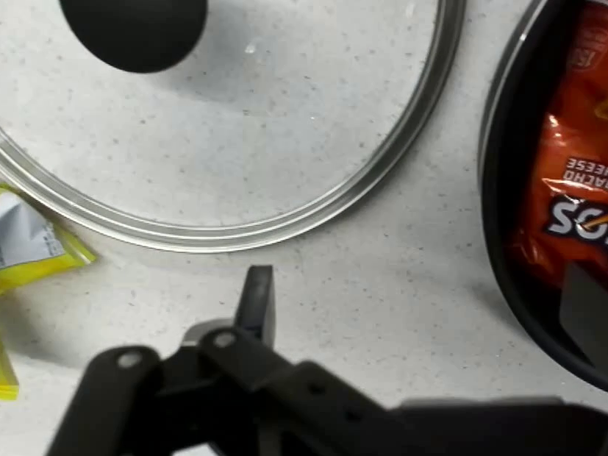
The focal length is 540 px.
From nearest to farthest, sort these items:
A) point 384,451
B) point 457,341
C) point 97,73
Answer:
point 384,451, point 97,73, point 457,341

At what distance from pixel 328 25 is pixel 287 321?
0.18m

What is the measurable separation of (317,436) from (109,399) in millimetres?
38

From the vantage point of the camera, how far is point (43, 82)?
0.961ft

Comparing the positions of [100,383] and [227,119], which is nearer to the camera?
[100,383]

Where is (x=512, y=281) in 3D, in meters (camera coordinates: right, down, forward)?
(0.102, 0.026, 0.260)

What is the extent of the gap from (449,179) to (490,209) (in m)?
0.06

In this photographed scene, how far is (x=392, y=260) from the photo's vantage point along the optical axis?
0.33 m

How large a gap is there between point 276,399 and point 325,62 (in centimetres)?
22.1

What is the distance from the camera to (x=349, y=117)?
0.29 meters

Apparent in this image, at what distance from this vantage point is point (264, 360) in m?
0.10

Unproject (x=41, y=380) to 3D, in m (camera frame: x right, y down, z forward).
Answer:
(-0.185, 0.108, 0.385)

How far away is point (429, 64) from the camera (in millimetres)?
274

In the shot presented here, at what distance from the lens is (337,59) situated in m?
0.28

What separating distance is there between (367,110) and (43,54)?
0.569ft

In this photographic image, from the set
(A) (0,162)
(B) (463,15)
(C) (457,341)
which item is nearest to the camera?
(B) (463,15)

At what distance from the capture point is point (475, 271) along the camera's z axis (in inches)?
12.81

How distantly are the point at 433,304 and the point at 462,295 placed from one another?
0.02 m

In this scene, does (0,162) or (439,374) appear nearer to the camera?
(0,162)

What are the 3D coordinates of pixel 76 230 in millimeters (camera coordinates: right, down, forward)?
(-139, 2, 332)

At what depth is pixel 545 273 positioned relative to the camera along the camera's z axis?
0.28 m

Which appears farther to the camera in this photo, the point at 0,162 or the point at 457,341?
the point at 457,341

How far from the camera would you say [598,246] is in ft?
0.83
